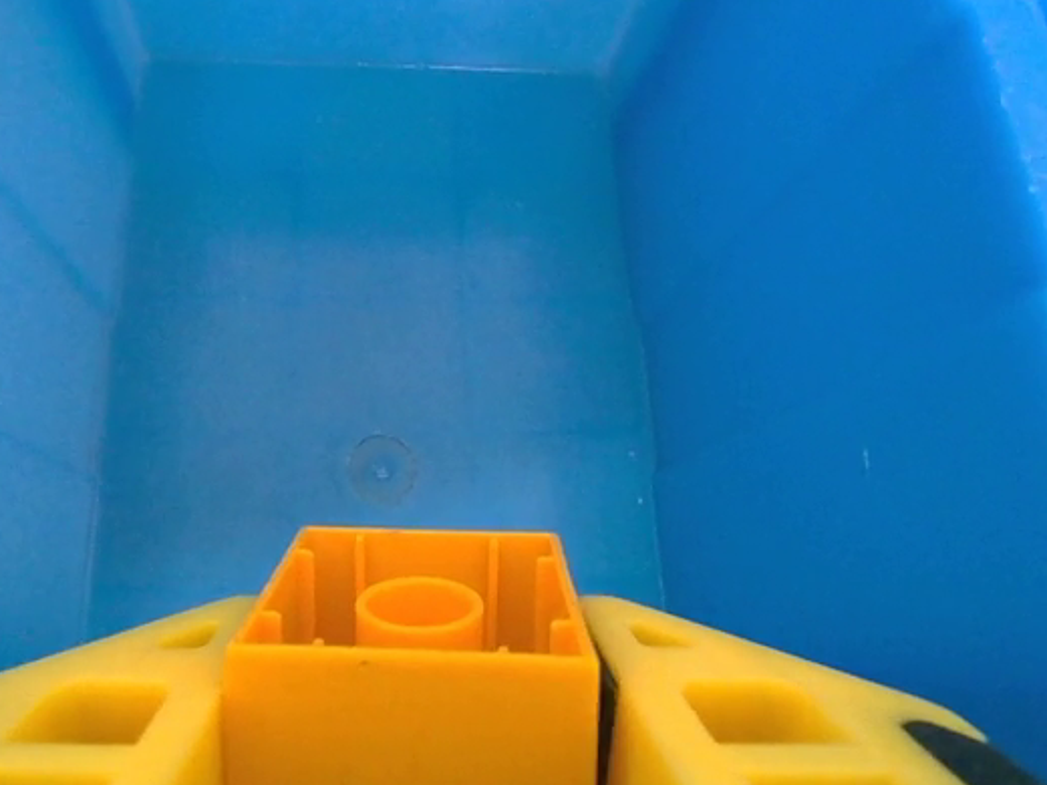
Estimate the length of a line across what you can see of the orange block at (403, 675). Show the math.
True size ~ 3.1 cm
Edge pixels: (222, 675), (599, 675)
Size in pixels = 599 - 222 = 377 px
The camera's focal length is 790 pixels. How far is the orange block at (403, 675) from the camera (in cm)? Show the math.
Distance from the camera = focal length * true size / size in pixels = 790 * 3.1 / 377 = 6.5 cm
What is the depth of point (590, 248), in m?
0.201
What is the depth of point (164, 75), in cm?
20.6
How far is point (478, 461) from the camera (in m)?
0.180
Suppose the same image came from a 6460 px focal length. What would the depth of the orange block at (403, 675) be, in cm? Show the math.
Distance from the camera = focal length * true size / size in pixels = 6460 * 3.1 / 377 = 53.1 cm
